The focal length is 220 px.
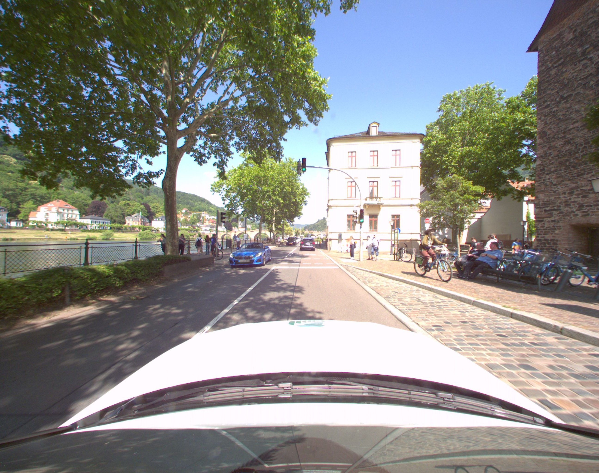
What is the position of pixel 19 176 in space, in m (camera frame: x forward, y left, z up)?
(8.10, 10.26, 2.09)

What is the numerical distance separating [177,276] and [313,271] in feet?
18.4

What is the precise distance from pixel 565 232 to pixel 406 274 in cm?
1242

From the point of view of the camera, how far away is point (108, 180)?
11.1 m

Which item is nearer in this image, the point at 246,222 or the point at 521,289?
the point at 521,289

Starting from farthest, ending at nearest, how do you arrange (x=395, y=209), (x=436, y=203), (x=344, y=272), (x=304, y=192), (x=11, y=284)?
1. (x=304, y=192)
2. (x=395, y=209)
3. (x=436, y=203)
4. (x=344, y=272)
5. (x=11, y=284)

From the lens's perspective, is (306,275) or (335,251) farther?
(335,251)

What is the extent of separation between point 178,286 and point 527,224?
3032cm

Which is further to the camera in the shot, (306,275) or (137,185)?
(137,185)

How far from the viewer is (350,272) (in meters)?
9.57

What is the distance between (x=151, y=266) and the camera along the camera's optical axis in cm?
780

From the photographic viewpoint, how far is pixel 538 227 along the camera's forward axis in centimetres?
1422

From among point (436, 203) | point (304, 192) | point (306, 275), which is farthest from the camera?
point (304, 192)

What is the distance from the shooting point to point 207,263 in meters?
12.1

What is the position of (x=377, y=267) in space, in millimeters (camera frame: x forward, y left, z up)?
(10211, -3378, -1455)

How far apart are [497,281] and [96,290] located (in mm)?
11691

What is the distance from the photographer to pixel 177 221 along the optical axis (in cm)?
1087

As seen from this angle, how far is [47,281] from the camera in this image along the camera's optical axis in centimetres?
472

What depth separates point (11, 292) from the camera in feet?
13.5

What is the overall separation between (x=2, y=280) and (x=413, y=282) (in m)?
9.16

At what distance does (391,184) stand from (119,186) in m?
26.1

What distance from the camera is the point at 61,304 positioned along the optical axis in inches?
197

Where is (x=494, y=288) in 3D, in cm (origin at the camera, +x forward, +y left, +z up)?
(595, -506, -140)
